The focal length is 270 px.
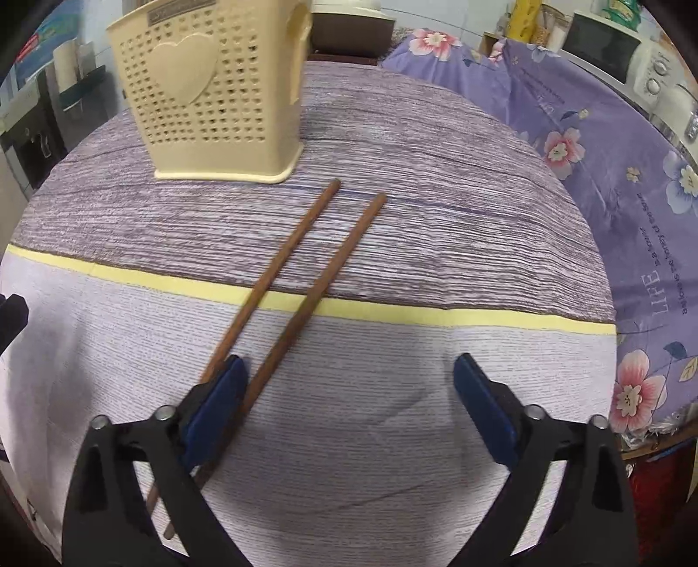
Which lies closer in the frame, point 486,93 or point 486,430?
point 486,430

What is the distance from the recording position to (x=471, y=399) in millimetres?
91

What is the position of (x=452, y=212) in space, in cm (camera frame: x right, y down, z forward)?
(7.6, -5.2, 18.5)

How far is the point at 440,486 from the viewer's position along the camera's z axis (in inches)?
3.58

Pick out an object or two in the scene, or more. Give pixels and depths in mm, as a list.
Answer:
- holder (210,109): 130 mm
- chopsticks (321,287): 142 mm
- striped tablecloth (393,218): 175 mm

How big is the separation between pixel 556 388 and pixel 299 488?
153 mm

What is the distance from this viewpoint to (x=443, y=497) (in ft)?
0.29

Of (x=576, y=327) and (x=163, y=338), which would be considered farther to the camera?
(x=576, y=327)

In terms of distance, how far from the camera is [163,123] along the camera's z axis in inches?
5.46

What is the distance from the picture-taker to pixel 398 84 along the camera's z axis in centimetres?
35.2

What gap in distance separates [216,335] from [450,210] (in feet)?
0.57

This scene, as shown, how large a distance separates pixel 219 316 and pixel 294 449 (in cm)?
7.6

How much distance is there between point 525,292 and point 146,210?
0.28 metres

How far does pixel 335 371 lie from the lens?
119 mm

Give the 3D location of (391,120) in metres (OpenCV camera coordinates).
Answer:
(0.047, -0.182, 0.260)

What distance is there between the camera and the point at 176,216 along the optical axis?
0.523ft

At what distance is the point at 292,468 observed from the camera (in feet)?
0.31

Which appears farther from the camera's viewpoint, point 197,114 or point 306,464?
point 197,114
